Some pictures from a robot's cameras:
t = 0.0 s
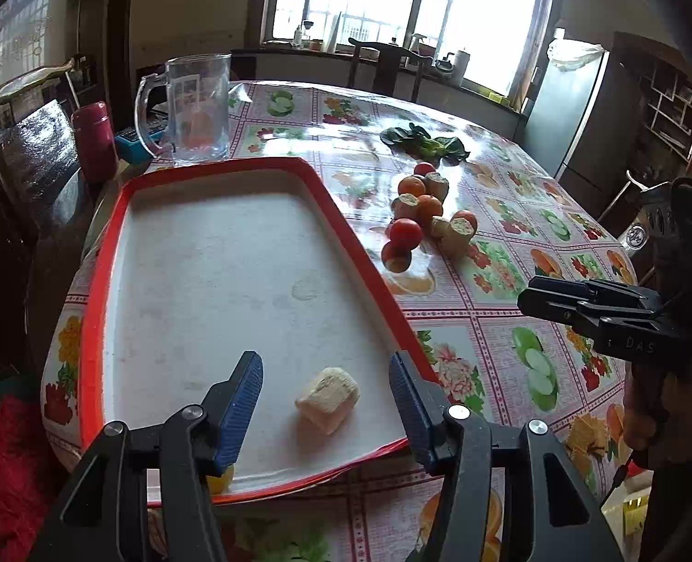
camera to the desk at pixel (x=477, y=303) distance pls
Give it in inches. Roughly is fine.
10 inches or so.
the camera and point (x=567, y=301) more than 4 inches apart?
yep
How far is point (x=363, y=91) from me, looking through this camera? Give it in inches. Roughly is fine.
53 inches or so.
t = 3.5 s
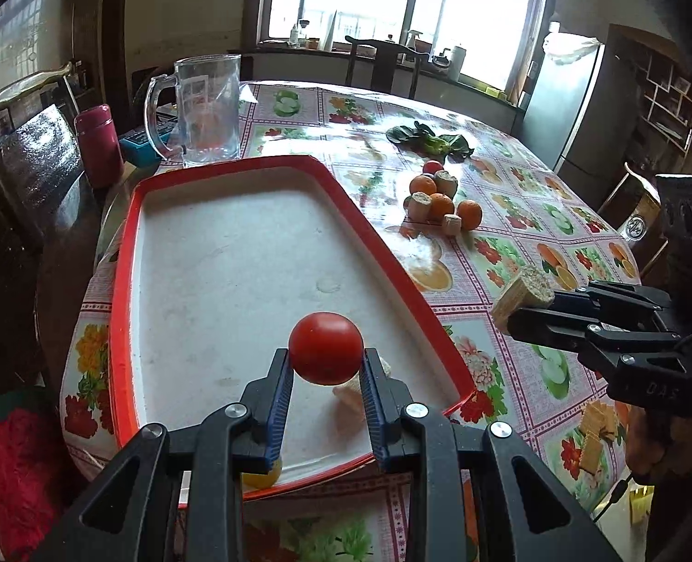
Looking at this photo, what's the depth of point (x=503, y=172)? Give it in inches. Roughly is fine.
About 19 inches from the camera.
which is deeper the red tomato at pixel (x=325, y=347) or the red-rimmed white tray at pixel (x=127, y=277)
The red-rimmed white tray is further away.
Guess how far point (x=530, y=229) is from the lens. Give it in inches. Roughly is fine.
I'd say 15 inches.
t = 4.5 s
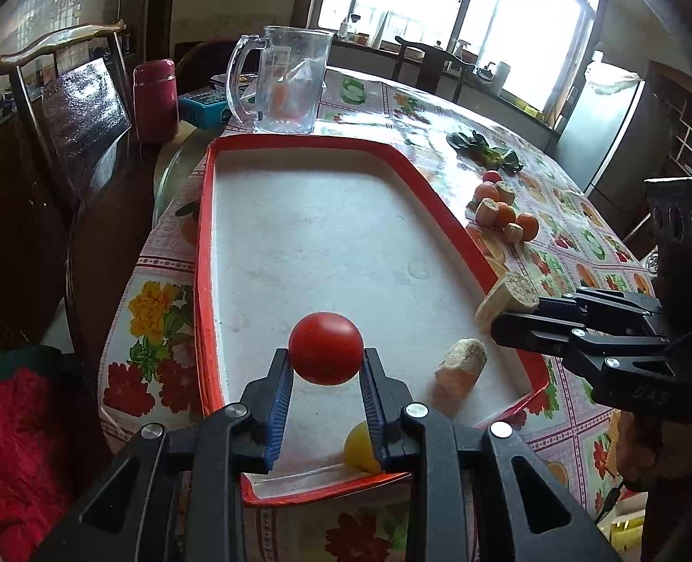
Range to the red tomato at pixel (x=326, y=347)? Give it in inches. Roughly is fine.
The red tomato at pixel (x=326, y=347) sits about 4 inches away.
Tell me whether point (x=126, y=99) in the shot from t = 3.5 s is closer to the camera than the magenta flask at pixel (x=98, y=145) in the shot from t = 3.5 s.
nope
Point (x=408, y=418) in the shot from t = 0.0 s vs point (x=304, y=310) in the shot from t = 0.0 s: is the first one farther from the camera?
nope
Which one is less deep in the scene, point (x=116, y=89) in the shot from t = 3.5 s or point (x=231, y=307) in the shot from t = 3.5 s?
Point (x=231, y=307) in the shot from t = 3.5 s.
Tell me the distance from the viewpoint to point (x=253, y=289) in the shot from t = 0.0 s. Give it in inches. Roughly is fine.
8 inches, roughly.
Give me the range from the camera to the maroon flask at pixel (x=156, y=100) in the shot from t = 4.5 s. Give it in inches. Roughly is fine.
Depth: 11 inches.
